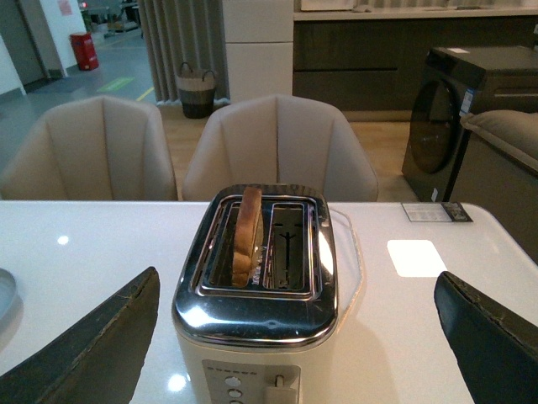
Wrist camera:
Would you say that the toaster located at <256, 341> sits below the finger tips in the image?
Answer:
Yes.
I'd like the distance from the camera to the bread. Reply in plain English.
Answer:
Around 34.2cm.
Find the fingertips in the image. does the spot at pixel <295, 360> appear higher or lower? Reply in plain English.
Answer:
In the image, the spot at pixel <295, 360> appears lower than the fingertips.
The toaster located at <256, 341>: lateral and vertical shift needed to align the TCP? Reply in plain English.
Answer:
Roughly 1.8cm to the left and 15.8cm down.
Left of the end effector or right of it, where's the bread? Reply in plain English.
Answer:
Left, no doubt.
